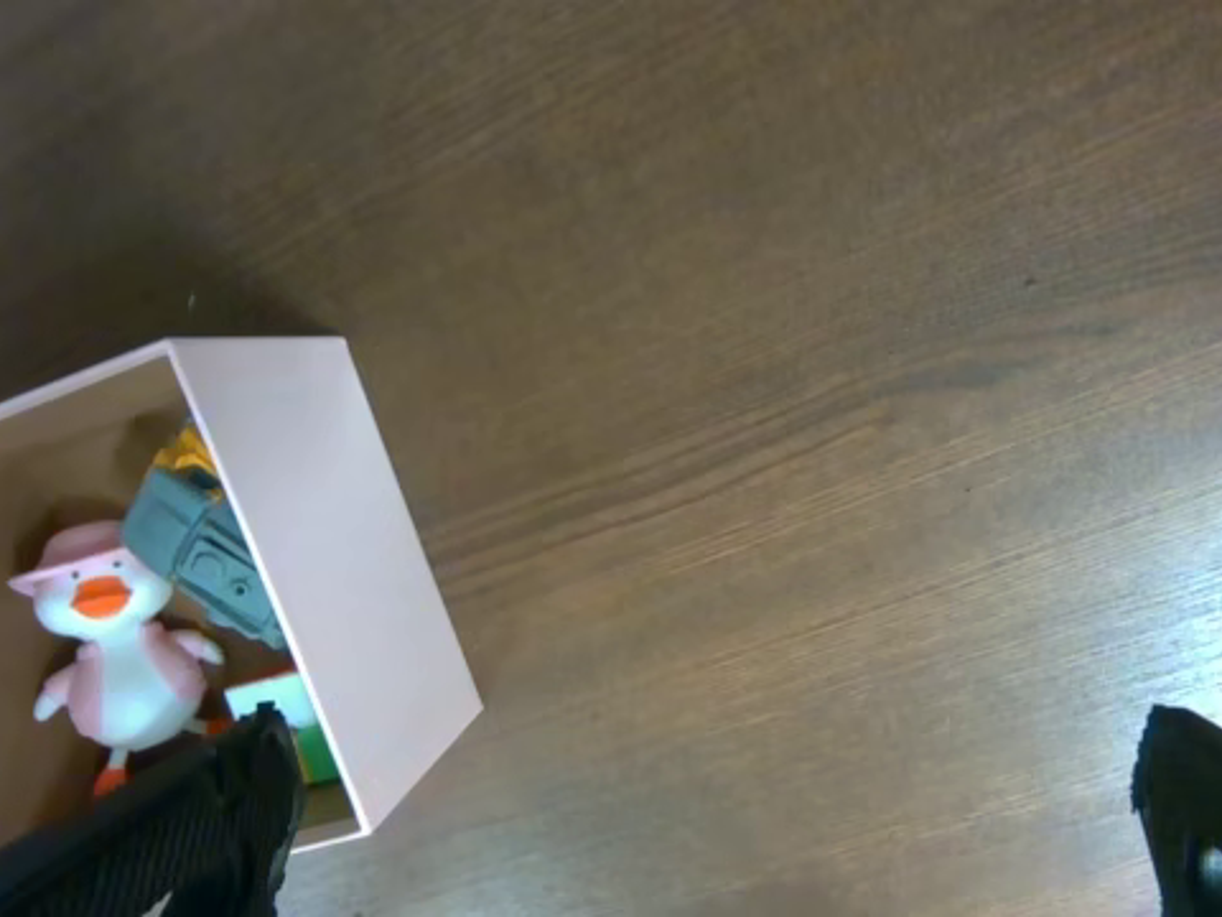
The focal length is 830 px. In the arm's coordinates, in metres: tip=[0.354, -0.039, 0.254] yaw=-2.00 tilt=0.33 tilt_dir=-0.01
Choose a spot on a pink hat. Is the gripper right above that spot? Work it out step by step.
Pink hat: pixel (80, 543)
Where the gripper would land: (787, 461)
Gap right in the image ≈ -0.310 m
Gap up in the image ≈ -0.041 m
Image right, in the arm's axes = (cos(yaw), sin(yaw)) = (cos(-2.00), sin(-2.00)) = (-0.416, -0.909)
Image up, in the arm's axes = (-sin(yaw), cos(yaw)) = (0.909, -0.416)
Move = gap right × image right + gap up × image up = -0.310 × (-0.416, -0.909) + (-0.041) × (0.909, -0.416) = (0.092, 0.299) m
Goal = tip + move = (0.354, -0.039) + (0.092, 0.299) = (0.446, 0.260) m
Length of the move = √(0.092² + 0.299²) = 0.313 m
Lined up (within 0.02 m)? 0.313 ≥ 0.02, so no
